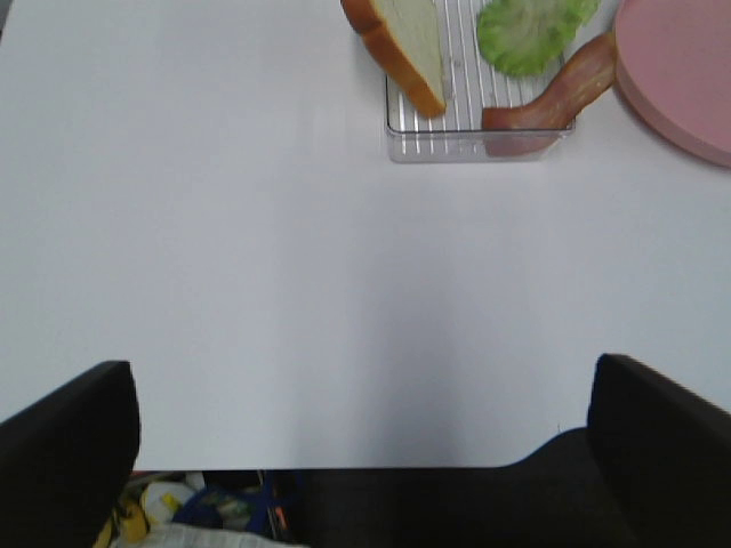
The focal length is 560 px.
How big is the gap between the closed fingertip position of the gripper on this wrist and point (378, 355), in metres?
0.26

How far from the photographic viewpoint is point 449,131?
1.285ft

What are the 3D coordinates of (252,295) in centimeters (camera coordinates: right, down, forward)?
(-7.7, 3.2, 39.4)

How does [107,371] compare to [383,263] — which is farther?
[383,263]

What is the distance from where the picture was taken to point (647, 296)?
1.318 ft

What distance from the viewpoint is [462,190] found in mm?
429

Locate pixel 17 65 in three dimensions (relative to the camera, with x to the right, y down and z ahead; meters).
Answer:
(-0.279, -0.148, 0.460)

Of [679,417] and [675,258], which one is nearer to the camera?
[679,417]

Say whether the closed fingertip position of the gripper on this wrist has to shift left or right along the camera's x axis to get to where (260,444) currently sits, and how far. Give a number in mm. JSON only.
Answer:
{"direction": "left", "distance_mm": 65}

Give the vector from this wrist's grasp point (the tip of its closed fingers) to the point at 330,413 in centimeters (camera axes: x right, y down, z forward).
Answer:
(-2.1, 7.6, 24.7)

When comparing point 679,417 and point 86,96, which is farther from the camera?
point 86,96

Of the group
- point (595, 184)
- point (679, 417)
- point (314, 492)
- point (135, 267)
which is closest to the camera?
point (679, 417)

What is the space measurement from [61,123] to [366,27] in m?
0.25

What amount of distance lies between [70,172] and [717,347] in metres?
0.48

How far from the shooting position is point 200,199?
0.42 meters

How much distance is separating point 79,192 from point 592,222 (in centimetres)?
38.0

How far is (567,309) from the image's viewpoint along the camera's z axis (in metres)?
0.40

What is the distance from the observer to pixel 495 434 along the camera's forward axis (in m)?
0.37

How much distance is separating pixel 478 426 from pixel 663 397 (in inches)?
11.23

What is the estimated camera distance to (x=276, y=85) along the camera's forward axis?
1.507 feet

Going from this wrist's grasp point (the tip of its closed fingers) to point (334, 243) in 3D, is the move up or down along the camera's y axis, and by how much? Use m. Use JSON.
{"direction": "up", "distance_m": 0.036}

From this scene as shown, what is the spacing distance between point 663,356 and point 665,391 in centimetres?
32.8

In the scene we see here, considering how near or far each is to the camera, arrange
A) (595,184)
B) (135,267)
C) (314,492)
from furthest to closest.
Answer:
(595,184) → (135,267) → (314,492)

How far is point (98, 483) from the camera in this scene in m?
0.10

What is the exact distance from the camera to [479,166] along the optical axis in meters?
0.44

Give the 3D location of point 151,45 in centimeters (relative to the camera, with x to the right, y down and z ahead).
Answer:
(-17.5, -16.9, 47.0)

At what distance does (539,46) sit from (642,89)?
0.08m
